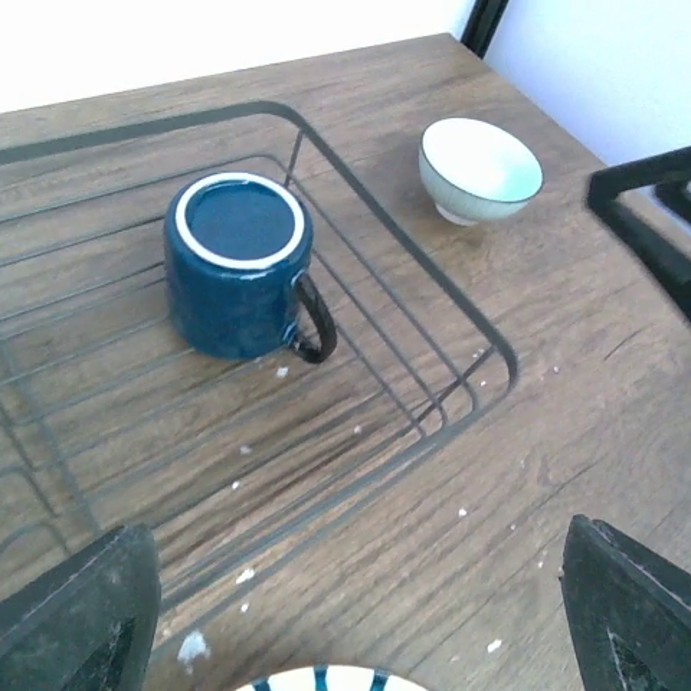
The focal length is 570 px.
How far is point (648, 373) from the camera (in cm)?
47.4
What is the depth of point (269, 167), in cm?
50.8
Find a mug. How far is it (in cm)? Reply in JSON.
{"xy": [238, 233], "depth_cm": 31.3}
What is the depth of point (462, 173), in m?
0.533
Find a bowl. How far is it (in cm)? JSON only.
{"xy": [481, 173], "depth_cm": 53.4}
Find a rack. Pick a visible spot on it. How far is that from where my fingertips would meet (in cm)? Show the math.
Where the fingertips would meet: pixel (360, 555), depth: about 9.5 cm
Rack: pixel (58, 418), depth: about 33.6 cm
Forward = object depth - fingertip depth = 33.6 - 9.5 = 24.1 cm
Right of the fingertips: about -18.0 cm
Down from the fingertips: about 0.6 cm
Distance = sqrt(forward^2 + right^2 + down^2) = sqrt(24.1^2 + (-18.0)^2 + 0.6^2) = 30.1 cm
